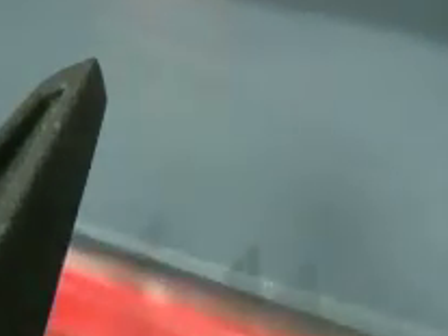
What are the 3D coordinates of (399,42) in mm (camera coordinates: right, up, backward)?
(71, 51, -278)

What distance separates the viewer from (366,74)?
0.882 feet

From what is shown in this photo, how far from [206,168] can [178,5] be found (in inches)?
3.71

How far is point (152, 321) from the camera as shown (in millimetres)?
233

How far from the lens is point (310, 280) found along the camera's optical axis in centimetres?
21.5

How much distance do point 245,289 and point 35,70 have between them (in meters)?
0.132

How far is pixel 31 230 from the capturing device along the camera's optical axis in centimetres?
9.7

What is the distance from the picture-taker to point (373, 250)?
21.8 cm

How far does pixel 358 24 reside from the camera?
0.287 m

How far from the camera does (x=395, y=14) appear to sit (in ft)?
0.951

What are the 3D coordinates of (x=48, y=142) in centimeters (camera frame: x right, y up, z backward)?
(-2.4, 0.4, -10.3)

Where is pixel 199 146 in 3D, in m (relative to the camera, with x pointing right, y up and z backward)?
(-0.007, 0.008, -0.255)

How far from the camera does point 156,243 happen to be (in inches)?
9.13

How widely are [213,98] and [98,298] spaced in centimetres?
8.2

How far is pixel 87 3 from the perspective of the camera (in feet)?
1.041

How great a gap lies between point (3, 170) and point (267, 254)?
0.438 ft
